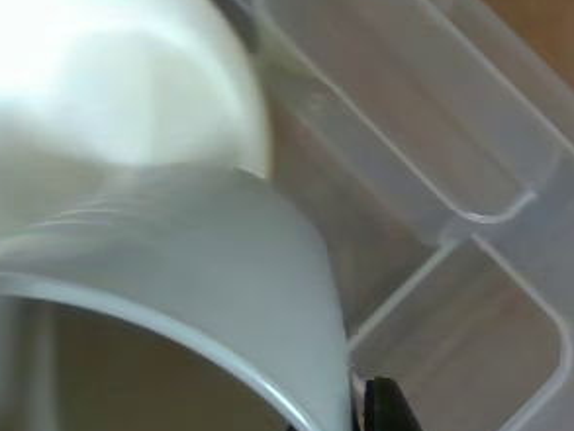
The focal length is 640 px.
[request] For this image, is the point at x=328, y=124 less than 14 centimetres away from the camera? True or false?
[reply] False
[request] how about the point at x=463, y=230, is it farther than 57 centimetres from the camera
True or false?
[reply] False
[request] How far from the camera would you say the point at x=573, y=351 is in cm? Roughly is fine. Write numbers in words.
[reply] Twenty-four centimetres
